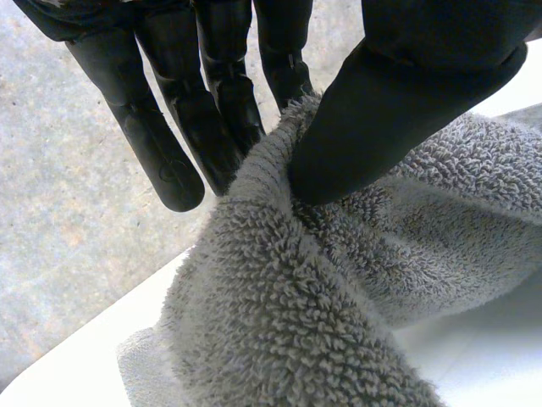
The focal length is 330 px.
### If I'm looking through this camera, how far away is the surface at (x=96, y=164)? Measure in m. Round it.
0.60 m

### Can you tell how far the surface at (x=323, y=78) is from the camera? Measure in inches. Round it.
30 in

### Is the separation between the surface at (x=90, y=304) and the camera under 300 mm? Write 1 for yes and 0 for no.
0

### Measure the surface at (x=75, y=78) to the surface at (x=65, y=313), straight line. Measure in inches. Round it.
16 in

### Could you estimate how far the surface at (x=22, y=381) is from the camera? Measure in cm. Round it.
55 cm

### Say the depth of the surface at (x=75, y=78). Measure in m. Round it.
0.56 m

